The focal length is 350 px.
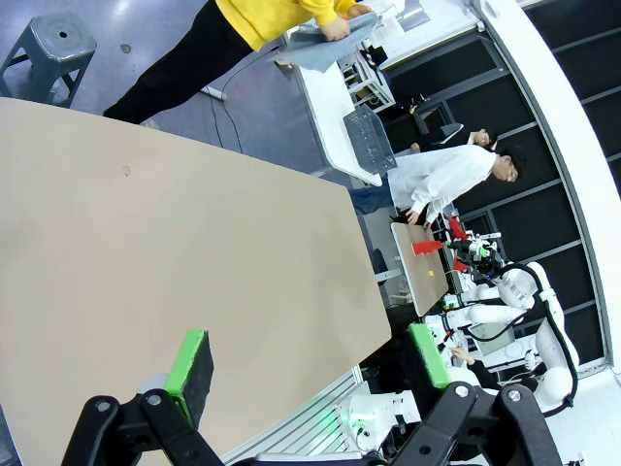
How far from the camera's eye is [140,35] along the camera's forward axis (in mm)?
1756

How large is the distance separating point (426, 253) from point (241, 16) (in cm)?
199.9

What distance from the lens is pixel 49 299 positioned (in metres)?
0.355

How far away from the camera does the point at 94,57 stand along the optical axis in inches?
56.63

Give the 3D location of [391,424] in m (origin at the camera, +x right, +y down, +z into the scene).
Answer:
(0.267, 0.604, 1.012)

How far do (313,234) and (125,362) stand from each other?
66.5 centimetres

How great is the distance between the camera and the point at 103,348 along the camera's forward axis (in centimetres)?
40.0

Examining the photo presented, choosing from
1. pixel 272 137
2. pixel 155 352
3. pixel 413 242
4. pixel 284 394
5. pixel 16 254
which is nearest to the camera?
pixel 16 254

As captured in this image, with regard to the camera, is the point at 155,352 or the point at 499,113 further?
the point at 499,113

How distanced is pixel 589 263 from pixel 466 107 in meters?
2.511

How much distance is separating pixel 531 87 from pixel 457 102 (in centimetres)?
102.1

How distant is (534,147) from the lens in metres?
3.584

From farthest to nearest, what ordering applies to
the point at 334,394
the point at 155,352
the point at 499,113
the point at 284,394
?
the point at 499,113, the point at 334,394, the point at 284,394, the point at 155,352

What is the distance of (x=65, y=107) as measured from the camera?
1.186 m

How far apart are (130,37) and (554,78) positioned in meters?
4.455

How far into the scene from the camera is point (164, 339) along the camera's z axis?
490mm

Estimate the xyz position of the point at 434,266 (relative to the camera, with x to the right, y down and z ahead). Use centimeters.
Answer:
(93.7, 20.6, 251.9)

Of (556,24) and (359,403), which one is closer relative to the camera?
(359,403)

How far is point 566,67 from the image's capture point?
3177 millimetres

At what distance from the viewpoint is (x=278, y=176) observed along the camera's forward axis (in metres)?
0.937

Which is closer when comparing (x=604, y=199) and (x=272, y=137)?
(x=272, y=137)

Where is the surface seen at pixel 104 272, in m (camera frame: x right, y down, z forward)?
(-0.292, 0.047, 0.440)

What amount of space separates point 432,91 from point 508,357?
3.385 meters
